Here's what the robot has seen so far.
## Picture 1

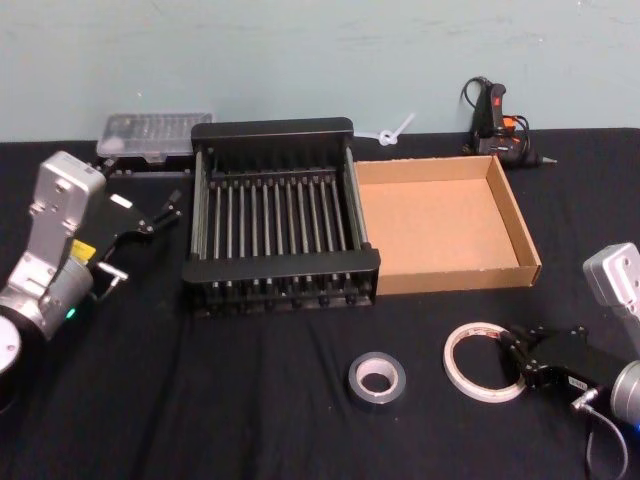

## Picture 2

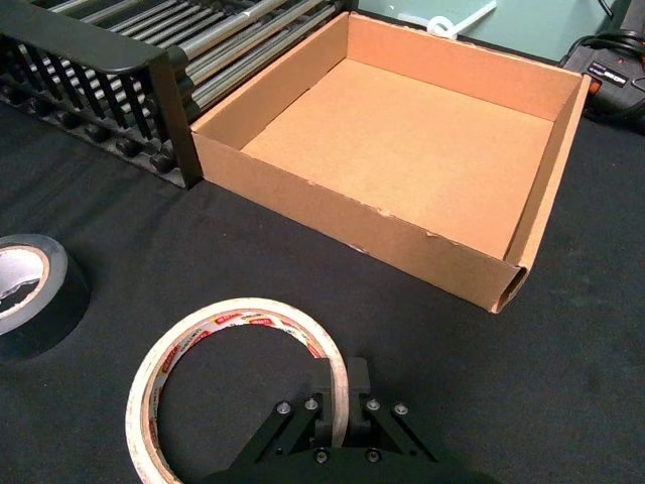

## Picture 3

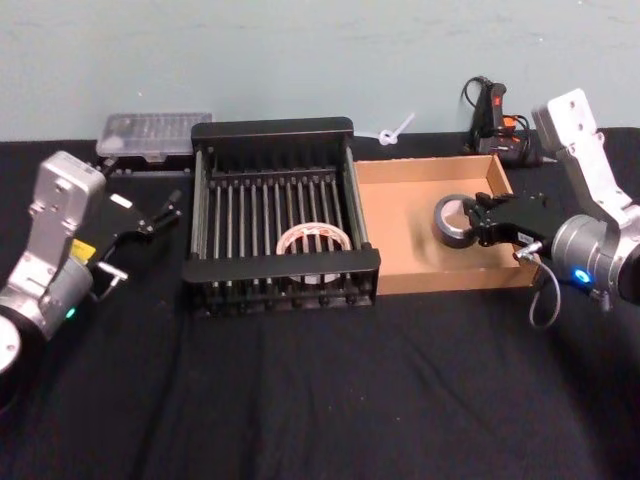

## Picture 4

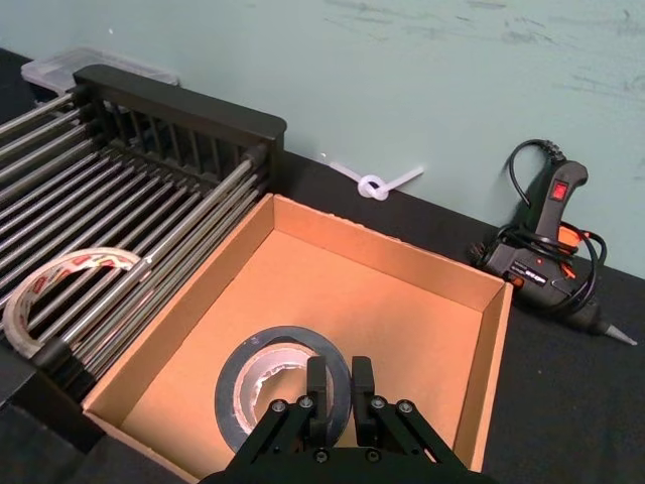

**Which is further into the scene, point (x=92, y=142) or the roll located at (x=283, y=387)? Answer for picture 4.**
Point (x=92, y=142)

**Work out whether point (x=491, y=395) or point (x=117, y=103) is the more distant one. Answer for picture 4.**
Point (x=117, y=103)

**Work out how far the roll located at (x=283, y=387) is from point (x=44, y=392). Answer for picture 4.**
Approx. 12.9cm

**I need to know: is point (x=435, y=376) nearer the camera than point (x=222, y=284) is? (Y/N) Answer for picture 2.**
Y

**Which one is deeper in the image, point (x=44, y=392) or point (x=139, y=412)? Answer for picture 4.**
Point (x=139, y=412)

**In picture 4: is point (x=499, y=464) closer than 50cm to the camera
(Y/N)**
Y

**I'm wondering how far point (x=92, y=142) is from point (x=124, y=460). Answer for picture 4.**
Approx. 30.3cm

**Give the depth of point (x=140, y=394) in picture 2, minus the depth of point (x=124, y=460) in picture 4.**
-5.8cm

